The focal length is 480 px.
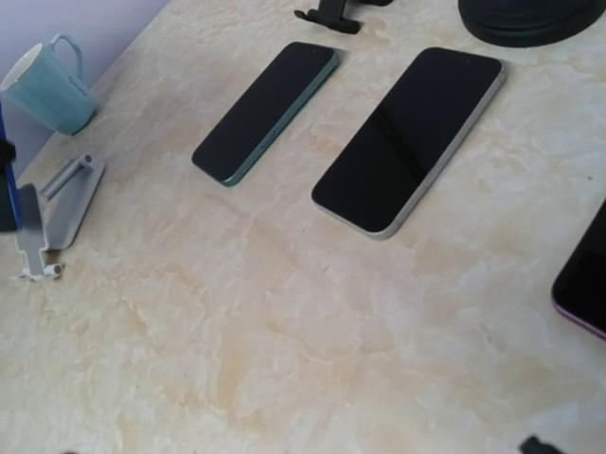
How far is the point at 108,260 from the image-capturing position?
419 mm

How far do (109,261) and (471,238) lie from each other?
1.019 feet

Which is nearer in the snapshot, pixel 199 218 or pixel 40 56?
pixel 199 218

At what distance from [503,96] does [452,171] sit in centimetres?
6.5

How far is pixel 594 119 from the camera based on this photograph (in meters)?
0.249

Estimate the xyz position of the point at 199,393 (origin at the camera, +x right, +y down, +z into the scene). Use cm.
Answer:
(-6.3, 10.5, 29.2)

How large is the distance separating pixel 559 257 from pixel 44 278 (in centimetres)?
45.6

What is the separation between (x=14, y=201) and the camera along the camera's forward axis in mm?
384

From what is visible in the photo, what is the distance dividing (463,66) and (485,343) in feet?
0.612

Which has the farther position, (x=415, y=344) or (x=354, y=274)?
(x=354, y=274)

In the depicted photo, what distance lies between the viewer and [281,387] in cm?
26.7

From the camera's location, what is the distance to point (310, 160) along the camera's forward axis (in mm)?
350

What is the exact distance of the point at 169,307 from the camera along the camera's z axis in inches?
13.60

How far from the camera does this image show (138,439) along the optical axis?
0.976ft

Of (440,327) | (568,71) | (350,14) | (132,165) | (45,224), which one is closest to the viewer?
(440,327)

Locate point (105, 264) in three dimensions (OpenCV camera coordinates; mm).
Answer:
(-174, 33, 418)

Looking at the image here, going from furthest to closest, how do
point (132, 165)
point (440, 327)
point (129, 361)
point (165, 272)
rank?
point (132, 165) > point (165, 272) > point (129, 361) > point (440, 327)

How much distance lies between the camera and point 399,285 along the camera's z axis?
0.861ft

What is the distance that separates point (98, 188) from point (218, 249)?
0.223 m

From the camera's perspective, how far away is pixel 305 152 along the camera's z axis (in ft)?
1.172

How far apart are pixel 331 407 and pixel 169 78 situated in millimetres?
437

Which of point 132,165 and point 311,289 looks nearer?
point 311,289

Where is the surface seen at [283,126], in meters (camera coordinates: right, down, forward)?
(-0.012, -0.081, 0.383)
